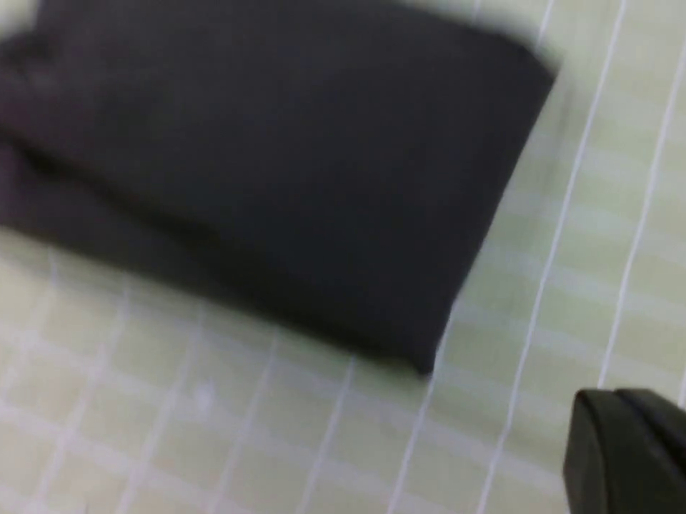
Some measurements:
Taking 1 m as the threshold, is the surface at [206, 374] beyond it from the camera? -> no
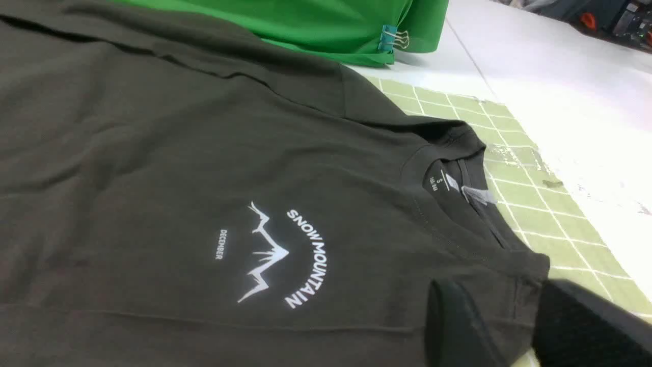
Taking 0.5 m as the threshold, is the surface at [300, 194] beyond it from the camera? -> no
